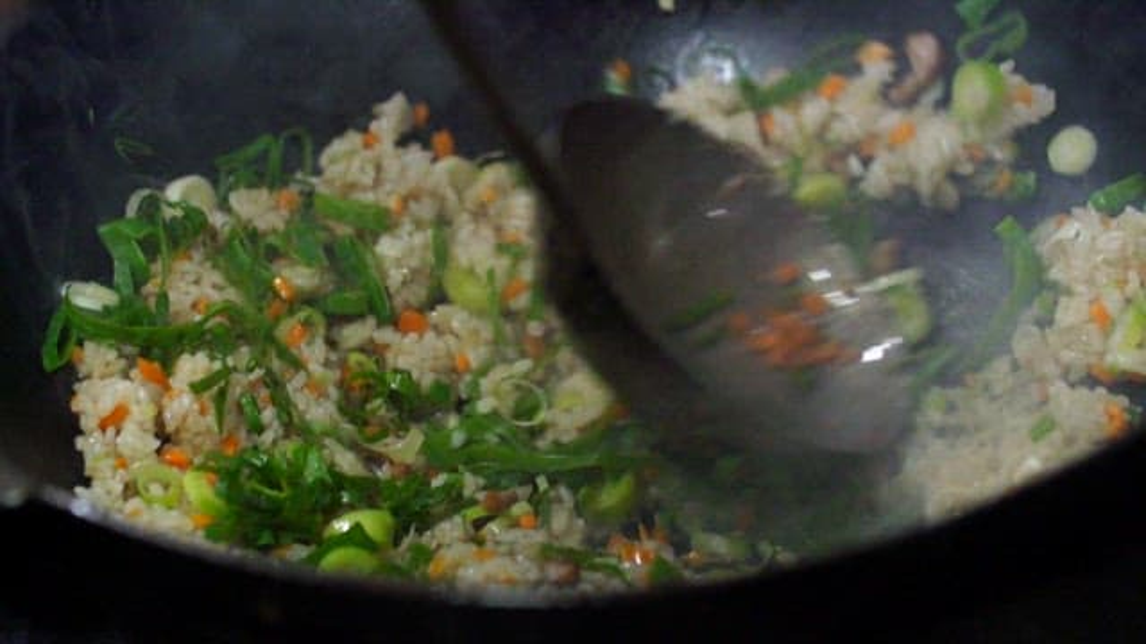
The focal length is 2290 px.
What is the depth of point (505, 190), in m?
0.571
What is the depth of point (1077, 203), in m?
0.553
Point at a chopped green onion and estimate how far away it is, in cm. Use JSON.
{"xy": [1016, 296], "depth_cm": 53.9}
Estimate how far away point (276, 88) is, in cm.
57.3
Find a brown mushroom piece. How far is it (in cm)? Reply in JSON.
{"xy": [921, 67], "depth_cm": 58.2}
